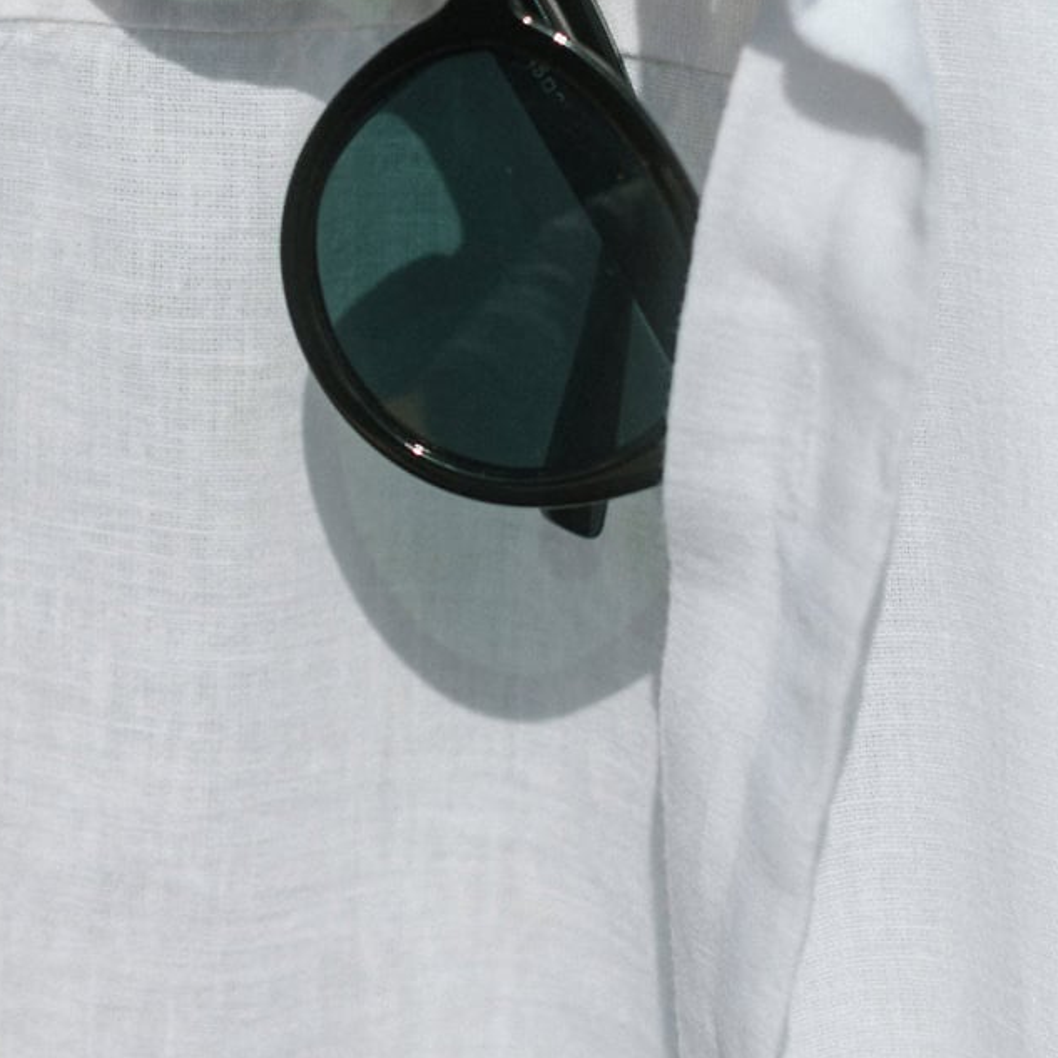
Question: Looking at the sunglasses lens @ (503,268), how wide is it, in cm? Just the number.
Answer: 4.5

